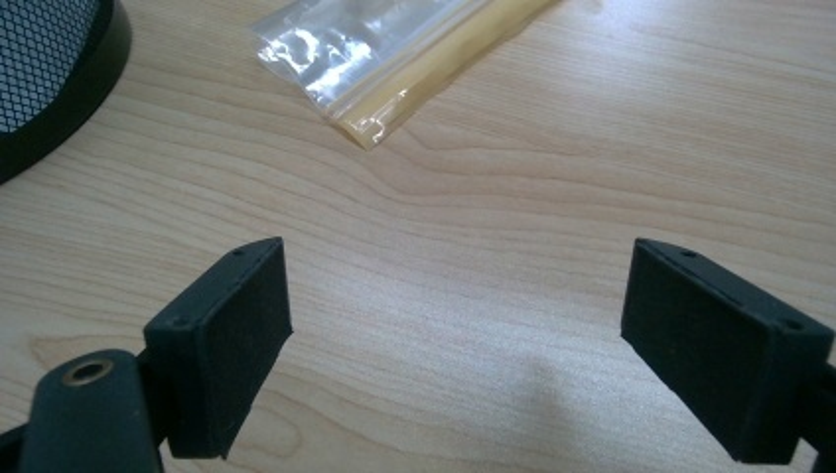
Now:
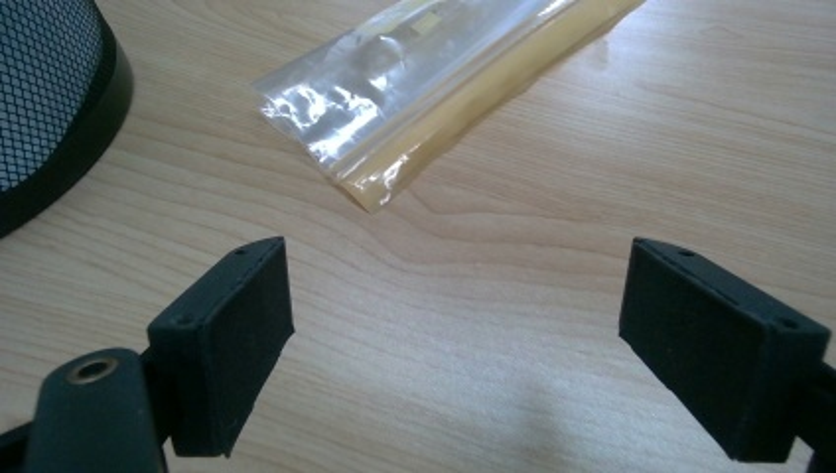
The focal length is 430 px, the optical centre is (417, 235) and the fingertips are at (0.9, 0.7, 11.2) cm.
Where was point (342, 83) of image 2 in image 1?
[338, 26]
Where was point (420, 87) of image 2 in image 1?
[415, 30]
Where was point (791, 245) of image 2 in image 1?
[775, 174]
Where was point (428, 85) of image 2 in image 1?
[422, 28]
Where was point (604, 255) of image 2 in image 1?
[593, 185]
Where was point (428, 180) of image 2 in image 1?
[422, 119]
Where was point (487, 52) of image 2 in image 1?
out of view
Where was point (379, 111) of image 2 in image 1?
[374, 53]
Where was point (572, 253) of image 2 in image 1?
[563, 184]
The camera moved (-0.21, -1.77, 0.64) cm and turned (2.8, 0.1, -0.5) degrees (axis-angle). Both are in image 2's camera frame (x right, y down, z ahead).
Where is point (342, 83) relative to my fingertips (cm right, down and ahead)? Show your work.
In image 1: (338, 26)
Lens distortion: small
Without the rotation = (338, 26) rotated by (-2.8, -0.1, 0.5) degrees = (341, 51)
Shift in y = 51 - 83 = -32 px
Pixels from centre = 51 - 235 = -184 px
Depth = (focal length × move down - pixels from centre × move ahead) / shift = (430 × (-1.77) - (-184) × 0.64) / (-32) = (-761.1 - (-117.76)) / (-32) = -643.34 / (-32) = 20.1 cm
Right of the camera = (x - centre x) × depth / focal length = (342 - 417) × 20.1 / 430 = -3.5 cm
Down from the camera = (y - centre y) × depth / focal length = (83 - 235) × 20.1 / 430 = -7.1 cm
Offset = (right, down, depth) - fingertips = (-3.5, -7.1, 20.1) - (0.9, 0.7, 11.2) = (-4.4, -7.8, 8.9) cm
If I closed now, would that point be between the fingertips? no
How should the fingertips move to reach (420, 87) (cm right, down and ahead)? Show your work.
In image 1: (415, 30)
Lens distortion: small
Without the rotation = (415, 30) rotated by (-2.8, -0.1, 0.5) degrees = (416, 55)
Shift in y = 55 - 87 = -32 px
Pixels from centre = 55 - 235 = -180 px
Depth = (focal length × move down - pixels from centre × move ahead) / shift = (430 × (-1.77) - (-180) × 0.64) / (-32) = (-761.1 - (-115.2)) / (-32) = -645.9 / (-32) = 20.2 cm
Right of the camera = (x - centre x) × depth / focal length = (420 - 417) × 20.2 / 430 = 0.1 cm
Down from the camera = (y - centre y) × depth / focal length = (87 - 235) × 20.2 / 430 = -7.0 cm
Offset = (right, down, depth) - fingertips = (0.1, -7.0, 20.2) - (0.9, 0.7, 11.2) = (-0.8, -7.7, 9.0) cm
If I closed now, would that point be between the fingertips? no
